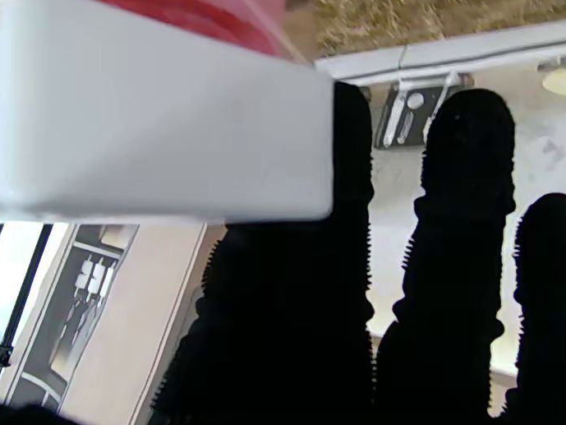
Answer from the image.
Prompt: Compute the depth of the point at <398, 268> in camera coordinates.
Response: 17.6 inches

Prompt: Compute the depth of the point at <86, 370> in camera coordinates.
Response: 29.8 inches

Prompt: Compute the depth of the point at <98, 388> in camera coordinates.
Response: 27.9 inches

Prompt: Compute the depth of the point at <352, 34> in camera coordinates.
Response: 21.7 inches

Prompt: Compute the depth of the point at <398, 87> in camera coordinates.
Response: 22.1 inches

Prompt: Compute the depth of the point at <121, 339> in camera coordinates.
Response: 28.5 inches

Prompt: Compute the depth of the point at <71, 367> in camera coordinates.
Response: 32.4 inches

